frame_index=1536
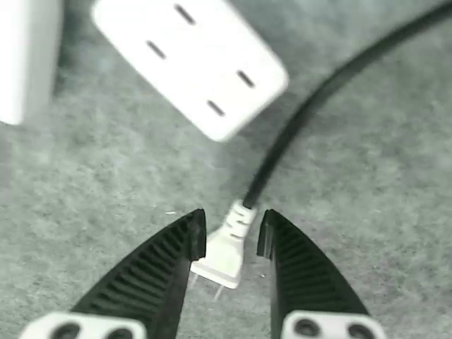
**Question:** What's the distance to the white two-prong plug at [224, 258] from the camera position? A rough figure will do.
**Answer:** 142mm

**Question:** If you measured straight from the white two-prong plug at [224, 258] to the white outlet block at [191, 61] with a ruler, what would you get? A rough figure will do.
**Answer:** 89mm

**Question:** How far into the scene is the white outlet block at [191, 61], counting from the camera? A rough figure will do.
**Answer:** 86mm

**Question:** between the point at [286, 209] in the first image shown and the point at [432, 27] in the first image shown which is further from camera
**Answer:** The point at [286, 209] in the first image shown

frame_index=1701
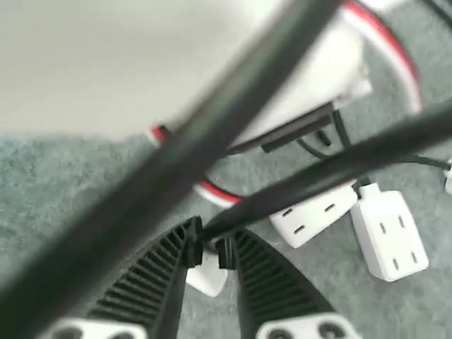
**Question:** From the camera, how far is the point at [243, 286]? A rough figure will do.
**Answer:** 93mm

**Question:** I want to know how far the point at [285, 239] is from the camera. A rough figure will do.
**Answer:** 184mm

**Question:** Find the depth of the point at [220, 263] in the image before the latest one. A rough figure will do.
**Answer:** 142mm

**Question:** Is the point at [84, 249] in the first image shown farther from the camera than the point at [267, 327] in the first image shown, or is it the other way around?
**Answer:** The point at [267, 327] in the first image shown

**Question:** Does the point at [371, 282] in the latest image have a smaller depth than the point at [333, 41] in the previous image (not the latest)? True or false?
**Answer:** False

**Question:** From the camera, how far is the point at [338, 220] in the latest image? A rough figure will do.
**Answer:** 205mm

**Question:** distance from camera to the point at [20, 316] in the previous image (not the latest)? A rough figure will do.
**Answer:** 181mm

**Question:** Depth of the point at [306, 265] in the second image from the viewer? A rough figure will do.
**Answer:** 202mm

